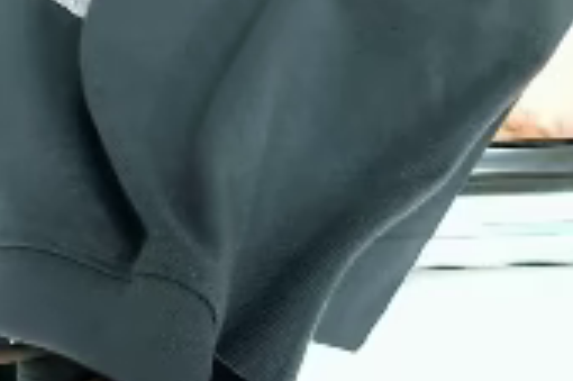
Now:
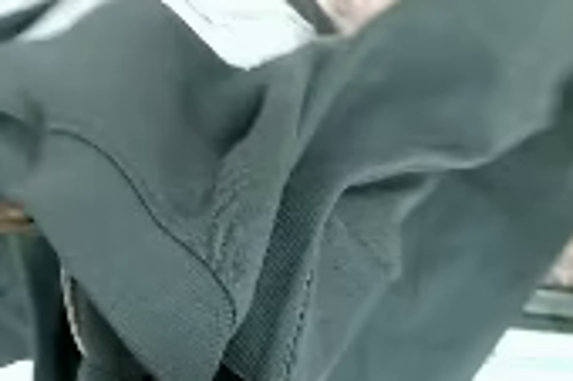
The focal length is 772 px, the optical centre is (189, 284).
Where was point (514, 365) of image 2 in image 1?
[457, 239]
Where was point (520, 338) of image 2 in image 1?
[461, 209]
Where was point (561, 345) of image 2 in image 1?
[507, 210]
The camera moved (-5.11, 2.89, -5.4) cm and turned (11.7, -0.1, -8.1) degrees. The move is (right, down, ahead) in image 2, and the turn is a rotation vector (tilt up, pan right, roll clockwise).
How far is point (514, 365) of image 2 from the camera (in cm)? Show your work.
Same point in image 1: (457, 239)
Lens distortion: small
Without the rotation = (457, 239) rotated by (-11.7, 0.1, 8.1) degrees = (455, 436)
Shift in y = 436 − 365 = 71 px
Pixels from centre = 436 − 284 = 152 px
Depth = (focal length × move down − pixels from centre × move ahead) / shift = (772 × 2.89 − 152 × (-5.4)) / 71 = (2231.08 − (-820.8)) / 71 = 3051.88 / 71 = 43.0 cm
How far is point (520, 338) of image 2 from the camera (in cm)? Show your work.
Same point in image 1: (461, 209)
Lens distortion: small
Without the rotation = (461, 209) rotated by (-11.7, 0.1, 8.1) degrees = (461, 406)
Shift in y = 406 − 338 = 68 px
Pixels from centre = 406 − 284 = 122 px
Depth = (focal length × move down − pixels from centre × move ahead) / shift = (772 × 2.89 − 122 × (-5.4)) / 68 = (2231.08 − (-658.8)) / 68 = 2889.88 / 68 = 42.5 cm
